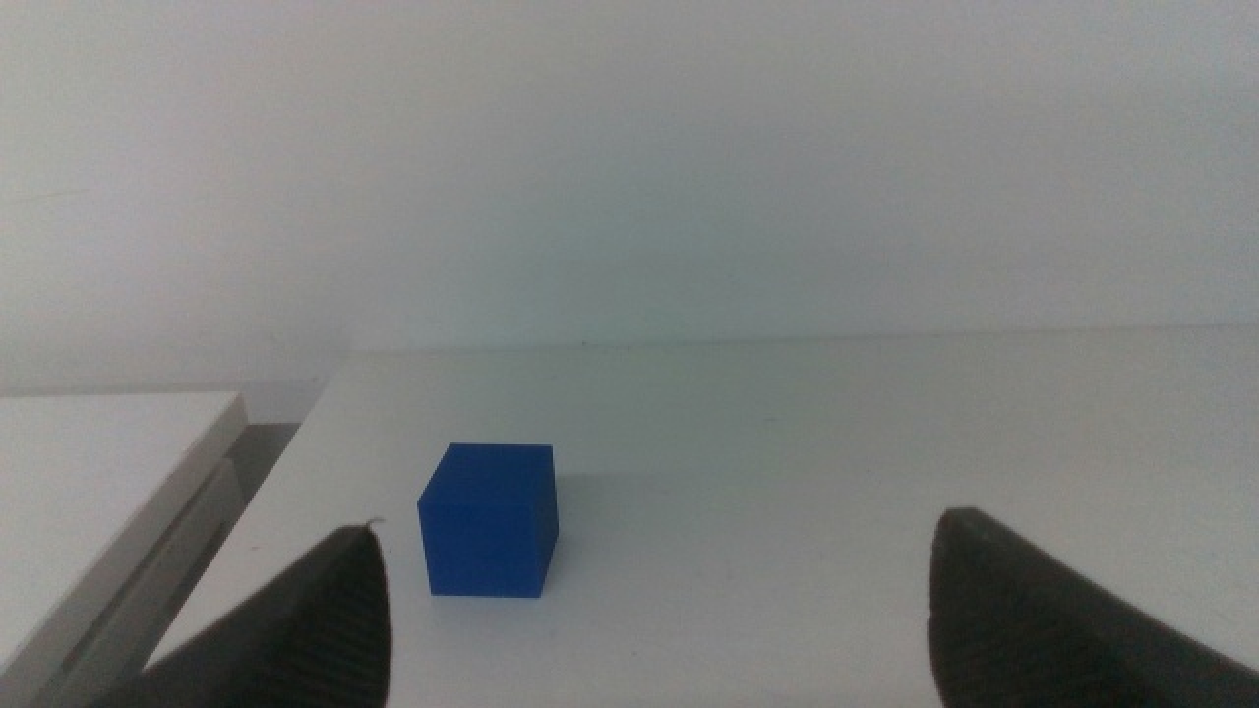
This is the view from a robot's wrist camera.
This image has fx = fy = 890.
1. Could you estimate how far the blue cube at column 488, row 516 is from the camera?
384 mm
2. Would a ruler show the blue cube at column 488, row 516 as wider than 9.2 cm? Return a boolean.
false
